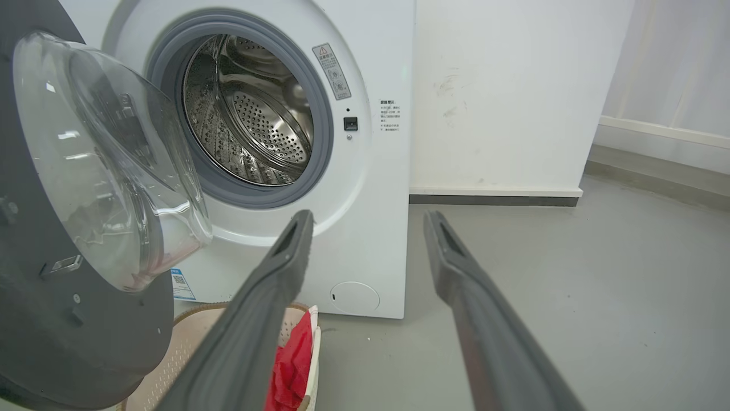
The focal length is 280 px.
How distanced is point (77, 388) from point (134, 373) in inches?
1.64

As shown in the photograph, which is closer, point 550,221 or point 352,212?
point 352,212

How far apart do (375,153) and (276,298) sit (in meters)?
0.397

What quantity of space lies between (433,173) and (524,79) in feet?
1.392

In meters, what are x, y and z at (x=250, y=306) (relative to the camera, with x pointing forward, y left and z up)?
(0.072, 0.029, -0.027)

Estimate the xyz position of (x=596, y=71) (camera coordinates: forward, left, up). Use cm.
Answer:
(84.5, -73.2, 40.9)

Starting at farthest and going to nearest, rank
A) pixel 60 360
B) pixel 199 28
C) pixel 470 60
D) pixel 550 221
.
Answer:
pixel 550 221
pixel 470 60
pixel 199 28
pixel 60 360

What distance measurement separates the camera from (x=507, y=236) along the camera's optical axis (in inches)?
37.10

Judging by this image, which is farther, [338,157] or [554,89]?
[554,89]

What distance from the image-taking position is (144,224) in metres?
0.250

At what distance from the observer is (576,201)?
3.489 ft

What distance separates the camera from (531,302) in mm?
712

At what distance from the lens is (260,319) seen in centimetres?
7.1

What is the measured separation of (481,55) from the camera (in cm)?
86.8

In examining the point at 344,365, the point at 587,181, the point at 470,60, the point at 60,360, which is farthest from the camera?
the point at 587,181

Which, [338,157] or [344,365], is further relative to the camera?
[344,365]

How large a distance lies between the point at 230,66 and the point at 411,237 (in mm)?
758

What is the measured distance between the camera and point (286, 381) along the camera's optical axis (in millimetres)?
485

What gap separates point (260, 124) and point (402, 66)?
0.590m

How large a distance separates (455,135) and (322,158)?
2.193ft

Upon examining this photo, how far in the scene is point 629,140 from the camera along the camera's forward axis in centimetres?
129.7

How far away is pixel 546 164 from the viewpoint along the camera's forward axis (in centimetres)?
101.1

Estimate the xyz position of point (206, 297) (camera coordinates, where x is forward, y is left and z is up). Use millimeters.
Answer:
(713, 396, -241)
